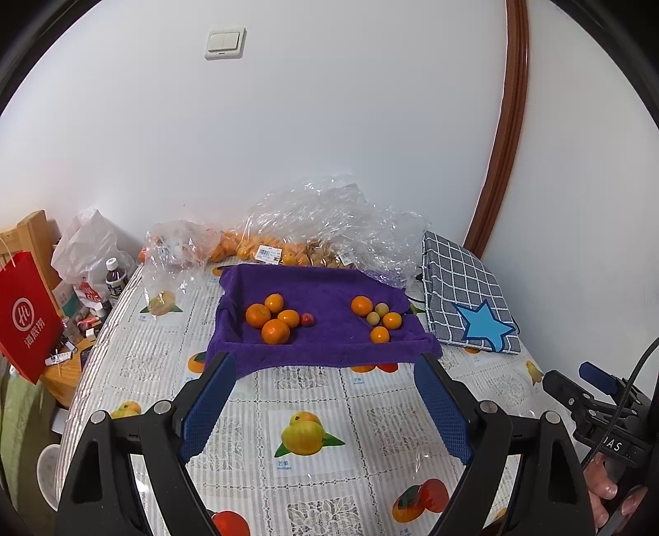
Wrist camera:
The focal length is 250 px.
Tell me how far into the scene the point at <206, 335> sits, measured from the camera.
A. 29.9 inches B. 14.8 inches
B
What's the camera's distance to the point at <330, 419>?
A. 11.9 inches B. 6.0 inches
A
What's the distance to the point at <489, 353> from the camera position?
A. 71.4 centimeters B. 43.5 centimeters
B
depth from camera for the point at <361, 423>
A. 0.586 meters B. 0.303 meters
B
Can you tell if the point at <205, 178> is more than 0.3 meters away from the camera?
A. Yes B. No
A
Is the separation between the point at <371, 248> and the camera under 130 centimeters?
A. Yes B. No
A
